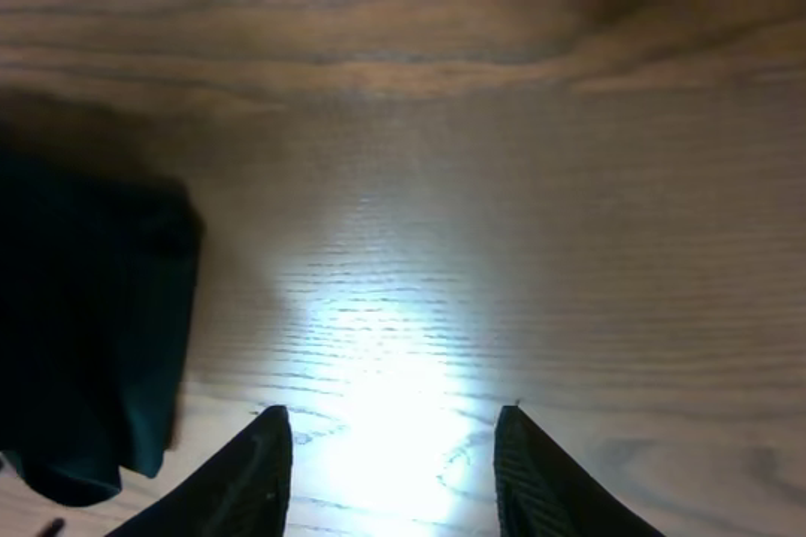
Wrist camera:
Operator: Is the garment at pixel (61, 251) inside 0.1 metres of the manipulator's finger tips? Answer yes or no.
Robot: no
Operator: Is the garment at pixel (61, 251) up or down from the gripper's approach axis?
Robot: down
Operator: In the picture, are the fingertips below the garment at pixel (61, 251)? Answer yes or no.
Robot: yes
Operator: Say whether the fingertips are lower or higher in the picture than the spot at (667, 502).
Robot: higher
